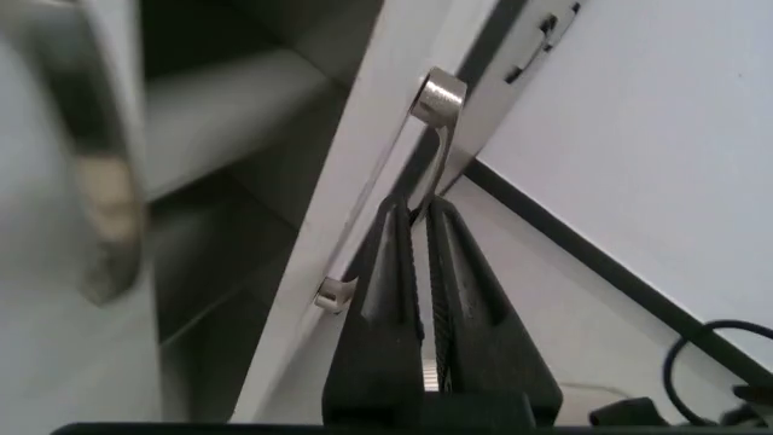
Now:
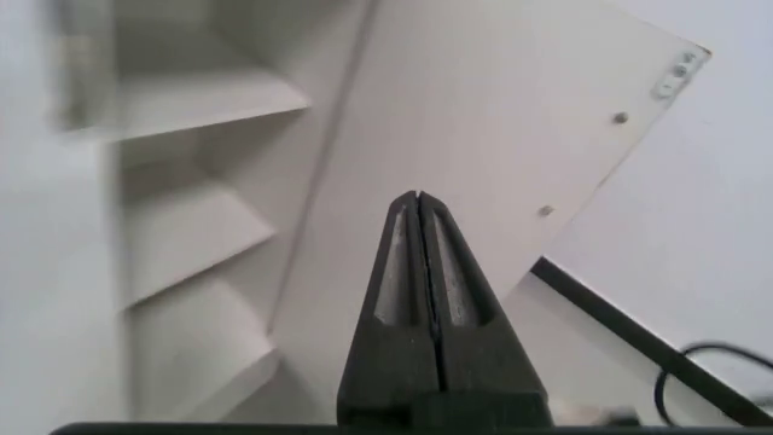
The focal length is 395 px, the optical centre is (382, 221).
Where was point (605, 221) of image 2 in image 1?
[622, 177]
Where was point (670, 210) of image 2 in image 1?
[693, 168]
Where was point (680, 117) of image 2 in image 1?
[724, 67]
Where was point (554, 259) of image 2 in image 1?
[563, 214]
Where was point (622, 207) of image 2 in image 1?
[642, 163]
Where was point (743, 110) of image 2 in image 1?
out of view
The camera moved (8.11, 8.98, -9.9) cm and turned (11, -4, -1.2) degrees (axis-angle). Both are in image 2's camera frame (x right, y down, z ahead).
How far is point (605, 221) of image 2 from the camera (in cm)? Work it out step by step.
Same point in image 1: (622, 177)
Lens distortion: small
Corrected for the turn = (622, 177) rotated by (-11, 4, 1.2) degrees = (661, 258)
Disparity in x = 661 - 605 = 56 px
Pixels from centre = 661 - 382 = 279 px
Depth = (focal length · move right - pixels from centre · move ahead) / disparity = (395 · 8.11 - 279 · (-9.9)) / 56 = (3203.45 - (-2762.1)) / 56 = 5965.55 / 56 = 106.5 cm
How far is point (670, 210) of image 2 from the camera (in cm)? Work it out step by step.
Same point in image 1: (693, 168)
Lens distortion: small
Corrected for the turn = (693, 168) rotated by (-11, 4, 1.2) degrees = (739, 250)
Disparity in x = 739 - 670 = 69 px
Pixels from centre = 739 - 382 = 357 px
Depth = (focal length · move right - pixels from centre · move ahead) / disparity = (395 · 8.11 - 357 · (-9.9)) / 69 = (3203.45 - (-3534.3)) / 69 = 6737.75 / 69 = 97.6 cm
